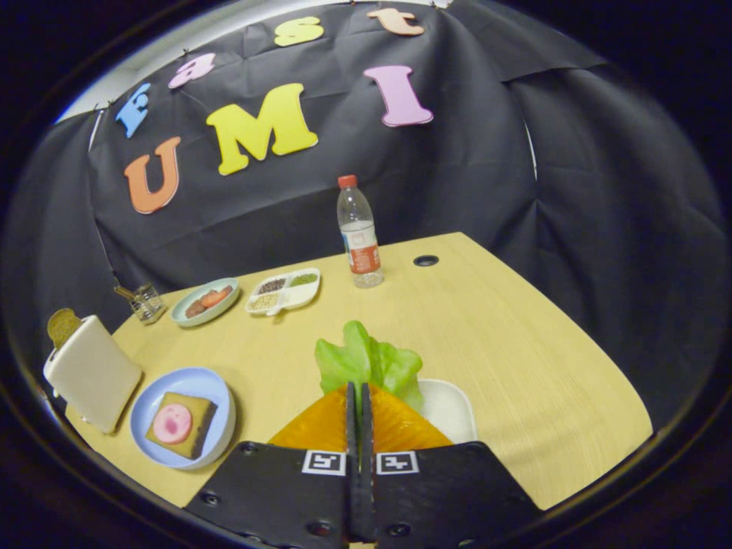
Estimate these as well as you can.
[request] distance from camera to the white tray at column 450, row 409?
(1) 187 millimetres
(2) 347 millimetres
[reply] 1
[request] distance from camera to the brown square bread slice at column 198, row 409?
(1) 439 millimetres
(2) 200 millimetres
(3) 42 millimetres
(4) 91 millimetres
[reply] 2
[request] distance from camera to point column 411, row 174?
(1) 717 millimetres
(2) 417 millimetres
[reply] 1
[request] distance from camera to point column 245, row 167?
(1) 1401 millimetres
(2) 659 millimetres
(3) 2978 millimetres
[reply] 2
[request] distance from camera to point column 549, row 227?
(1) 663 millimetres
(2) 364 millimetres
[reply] 1
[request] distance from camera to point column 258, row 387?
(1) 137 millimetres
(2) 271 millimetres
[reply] 2
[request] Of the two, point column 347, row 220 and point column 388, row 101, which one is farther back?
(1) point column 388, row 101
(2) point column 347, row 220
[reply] 1
